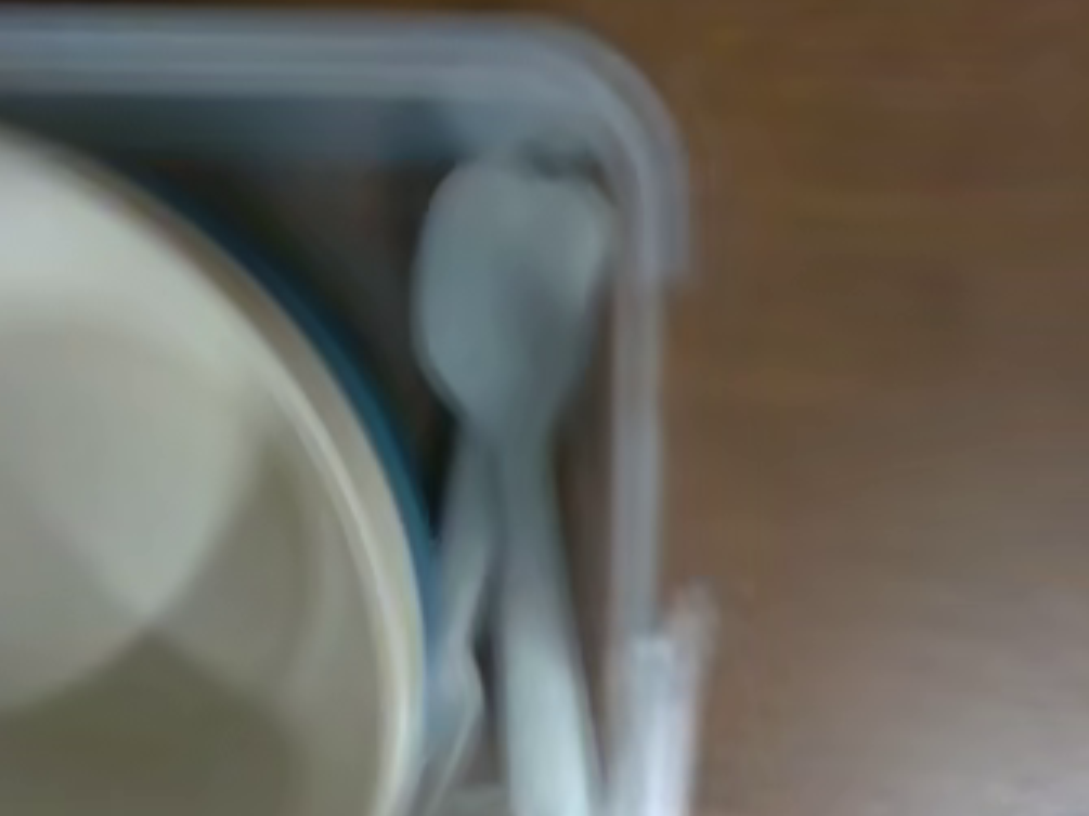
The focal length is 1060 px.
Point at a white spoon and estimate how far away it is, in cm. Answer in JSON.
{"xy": [515, 245], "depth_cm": 21.9}
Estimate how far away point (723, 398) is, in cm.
24.1
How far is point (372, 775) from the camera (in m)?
0.184
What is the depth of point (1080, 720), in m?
0.252
